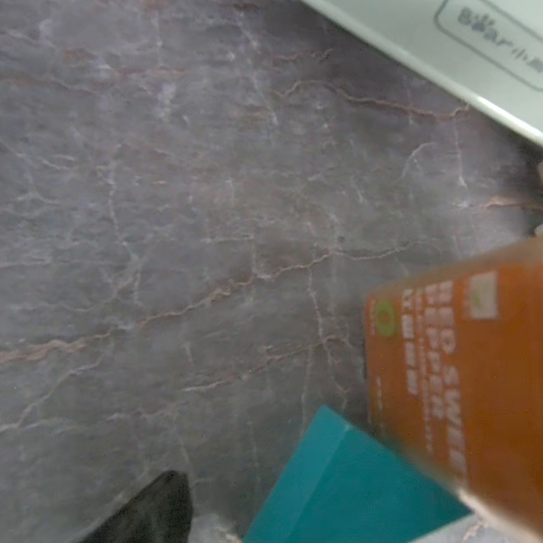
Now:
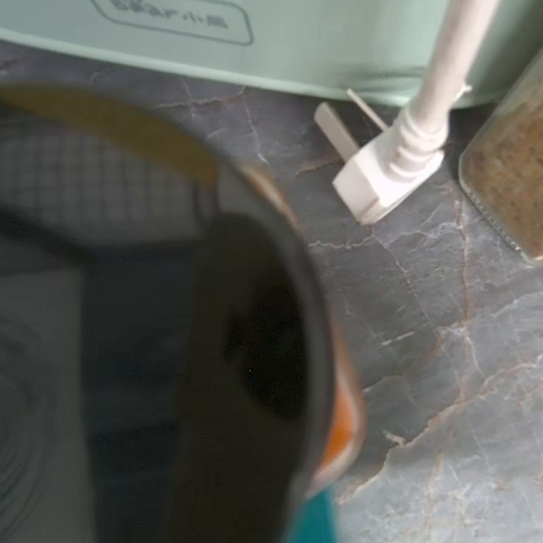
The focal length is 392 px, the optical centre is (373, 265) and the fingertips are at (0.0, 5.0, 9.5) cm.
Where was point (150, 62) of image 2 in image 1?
[422, 67]
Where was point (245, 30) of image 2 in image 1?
out of view
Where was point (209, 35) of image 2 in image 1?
[514, 71]
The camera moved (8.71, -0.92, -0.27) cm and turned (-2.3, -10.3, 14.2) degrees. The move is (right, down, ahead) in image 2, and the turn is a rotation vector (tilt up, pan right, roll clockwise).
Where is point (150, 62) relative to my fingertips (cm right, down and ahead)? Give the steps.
Same point in image 1: (422, 67)
Lens distortion: small
Corrected for the turn = (422, 67) rotated by (2.3, 10.3, -14.2) degrees = (441, 26)
Shift in x = 441 - 150 = 291 px
Pixels from centre = 441 - 373 = 68 px
Depth = (focal length * move right - pixels from centre * move ahead) / shift = (392 * 8.71 - 68 * (-0.27)) / 291 = (3414.32 - (-18.36)) / 291 = 3432.68 / 291 = 11.8 cm
Right of the camera ~ -6.7 cm
Down from the camera ~ -5.7 cm
Offset = (right, down, depth) - fingertips = (-6.7, -5.7, 11.8) - (0.0, 5.0, 9.5) = (-6.7, -10.7, 2.3) cm
Would closing now pinch that exact spot? no
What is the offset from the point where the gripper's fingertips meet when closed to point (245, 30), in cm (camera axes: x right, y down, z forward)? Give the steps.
Same point in image 1: out of view, so can't triangulate
Estimated depth ~ 9.9 cm
Right of the camera ~ -3.3 cm
Down from the camera ~ -5.6 cm
Offset = (right, down, depth) - fingertips = (-3.3, -5.6, 9.9) - (0.0, 5.0, 9.5) = (-3.3, -10.6, 0.4) cm
Would closing now pinch that exact spot? no
